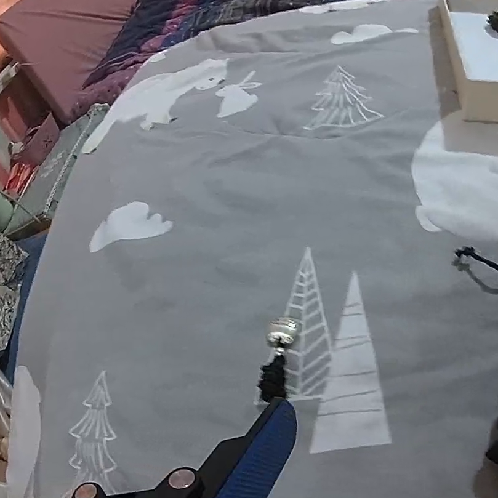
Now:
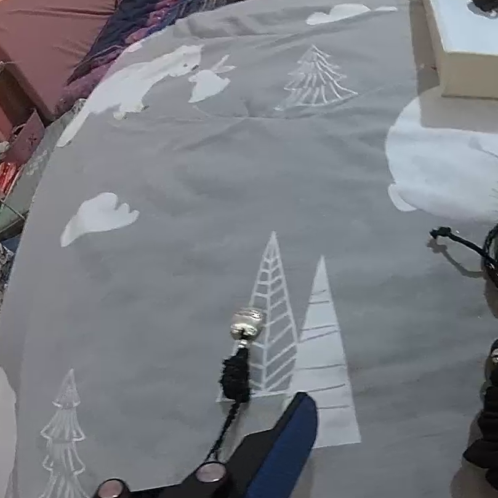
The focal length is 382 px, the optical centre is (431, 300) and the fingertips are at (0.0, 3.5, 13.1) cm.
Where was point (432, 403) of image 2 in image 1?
[456, 408]
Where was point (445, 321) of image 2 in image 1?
[468, 333]
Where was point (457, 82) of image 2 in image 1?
[478, 109]
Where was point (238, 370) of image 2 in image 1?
[276, 376]
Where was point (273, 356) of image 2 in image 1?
[308, 363]
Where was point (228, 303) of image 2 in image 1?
[264, 313]
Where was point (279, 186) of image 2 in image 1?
[311, 204]
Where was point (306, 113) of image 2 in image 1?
[334, 134]
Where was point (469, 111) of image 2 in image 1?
[489, 135]
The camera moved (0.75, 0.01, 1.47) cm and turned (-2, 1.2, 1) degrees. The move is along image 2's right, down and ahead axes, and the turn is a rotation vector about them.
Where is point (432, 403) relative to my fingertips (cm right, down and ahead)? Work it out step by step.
In image 1: (456, 408)
Lens distortion: small
Without the rotation = (456, 408) rotated by (2, -1.2, -1) degrees = (450, 393)
Parallax in x = 450 - 432 = 18 px
Pixels from centre = 450 - 431 = 19 px
Depth = (focal length · move right - pixels from centre · move ahead) / parallax = (382 · 0.75 - 19 · 1.47) / 18 = (286.5 - 27.93) / 18 = 258.57 / 18 = 14.4 cm
Right of the camera ≈ 0.1 cm
Down from the camera ≈ 4.0 cm
From the fingertips = (right, down, depth) - fingertips = (0.1, 4.0, 14.4) - (0.0, 3.5, 13.1) = (0.1, 0.5, 1.3) cm
If I closed now, would that point be between the fingertips? maybe
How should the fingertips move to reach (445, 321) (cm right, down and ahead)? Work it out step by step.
In image 1: (468, 333)
Lens distortion: small
Without the rotation = (468, 333) rotated by (2, -1.2, -1) degrees = (460, 319)
Parallax in x = 460 - 445 = 15 px
Pixels from centre = 460 - 431 = 29 px
Depth = (focal length · move right - pixels from centre · move ahead) / parallax = (382 · 0.75 - 29 · 1.47) / 15 = (286.5 - 42.63) / 15 = 243.87 / 15 = 16.3 cm
Right of the camera = (x - centre x) · depth / focal length = (445 - 431) · 16.3 / 382 = 0.6 cm
Down from the camera = (y - centre y) · depth / focal length = (321 - 300) · 16.3 / 382 = 0.9 cm
From the fingertips = (right, down, depth) - fingertips = (0.6, 0.9, 16.3) - (0.0, 3.5, 13.1) = (0.6, -2.6, 3.2) cm
If I closed now, would that point be between the fingertips? no
